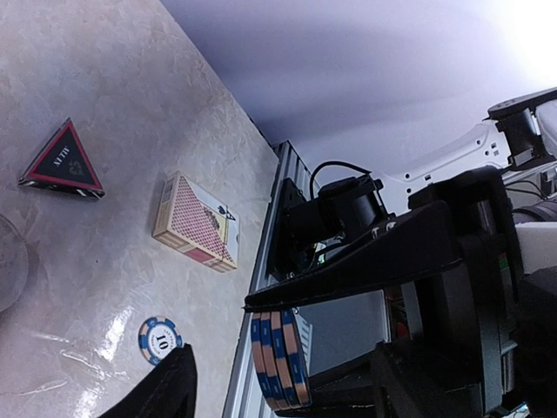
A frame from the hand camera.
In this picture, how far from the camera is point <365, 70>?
around 48.2 cm
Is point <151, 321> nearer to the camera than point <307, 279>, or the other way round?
point <307, 279>
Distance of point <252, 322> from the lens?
around 9.8 cm
